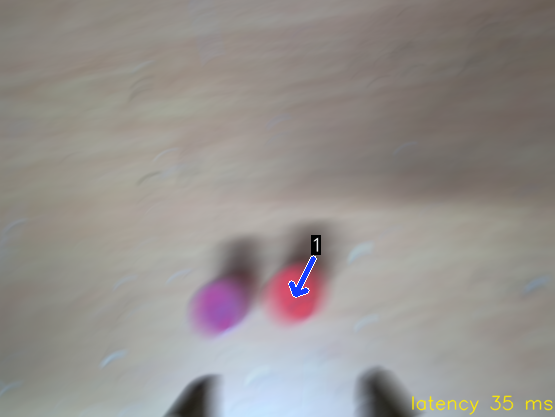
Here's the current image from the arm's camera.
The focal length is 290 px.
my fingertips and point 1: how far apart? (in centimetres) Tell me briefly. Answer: The gap is 7.8 centimetres.
